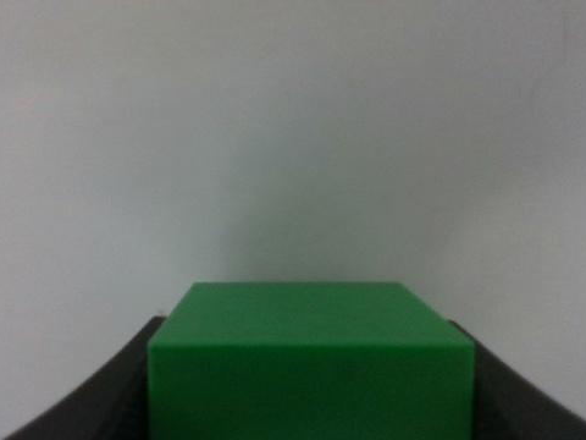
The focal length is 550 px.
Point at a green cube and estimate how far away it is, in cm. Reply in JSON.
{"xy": [310, 361], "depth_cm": 8.9}
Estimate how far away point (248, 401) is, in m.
0.09
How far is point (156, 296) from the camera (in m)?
0.15
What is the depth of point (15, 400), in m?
0.15
